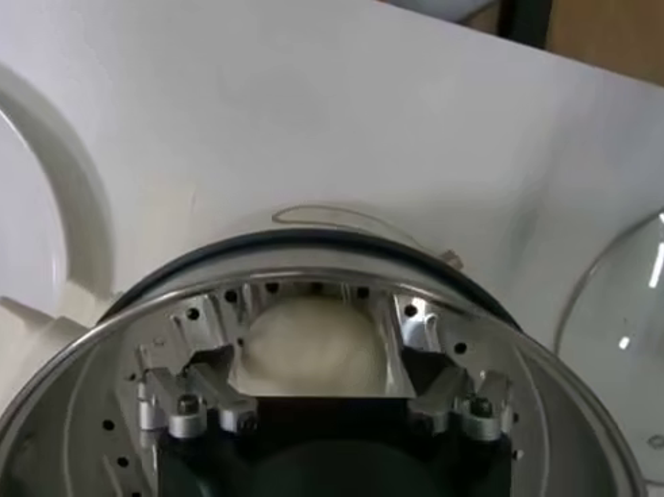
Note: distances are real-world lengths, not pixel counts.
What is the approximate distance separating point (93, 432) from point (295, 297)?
0.142m

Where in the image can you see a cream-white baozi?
(310, 349)

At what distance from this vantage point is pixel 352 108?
0.355 meters

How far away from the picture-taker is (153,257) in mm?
370

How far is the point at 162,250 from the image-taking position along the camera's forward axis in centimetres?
36.9

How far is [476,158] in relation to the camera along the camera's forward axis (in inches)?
14.61

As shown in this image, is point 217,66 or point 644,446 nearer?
point 217,66

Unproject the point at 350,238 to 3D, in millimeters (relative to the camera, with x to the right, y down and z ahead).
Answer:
(8, -4, 192)

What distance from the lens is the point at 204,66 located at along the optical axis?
338 mm

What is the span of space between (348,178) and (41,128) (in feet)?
0.827

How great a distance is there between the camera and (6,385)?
0.180m

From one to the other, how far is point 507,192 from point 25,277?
1.359 ft

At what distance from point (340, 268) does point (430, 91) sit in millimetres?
222

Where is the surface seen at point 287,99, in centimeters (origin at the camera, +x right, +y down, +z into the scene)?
(-3.6, -11.8, 34.9)

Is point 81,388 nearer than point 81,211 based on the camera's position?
Yes

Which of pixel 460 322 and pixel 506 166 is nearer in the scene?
pixel 460 322

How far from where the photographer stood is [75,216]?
0.356 meters

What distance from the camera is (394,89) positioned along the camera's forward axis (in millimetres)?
354
